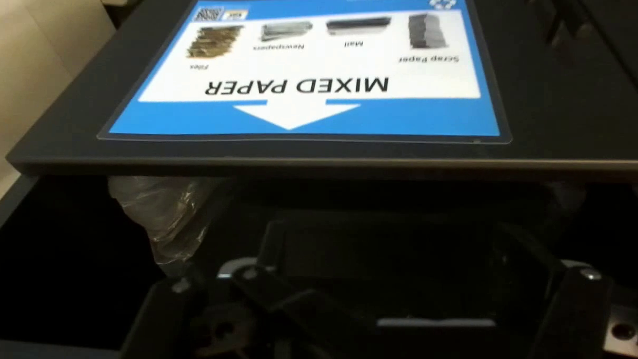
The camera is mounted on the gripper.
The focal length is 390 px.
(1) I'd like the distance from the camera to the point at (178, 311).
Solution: The distance between the lens and the point at (178, 311) is 0.095 meters.
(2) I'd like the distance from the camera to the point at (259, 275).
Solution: The distance between the lens and the point at (259, 275) is 0.113 meters.
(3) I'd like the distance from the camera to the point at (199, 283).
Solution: The distance between the lens and the point at (199, 283) is 0.105 meters.
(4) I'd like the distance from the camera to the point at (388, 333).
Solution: The distance between the lens and the point at (388, 333) is 0.082 meters.
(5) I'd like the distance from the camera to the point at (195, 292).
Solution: The distance between the lens and the point at (195, 292) is 0.103 meters.
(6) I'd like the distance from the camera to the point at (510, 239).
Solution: The distance between the lens and the point at (510, 239) is 0.147 meters.
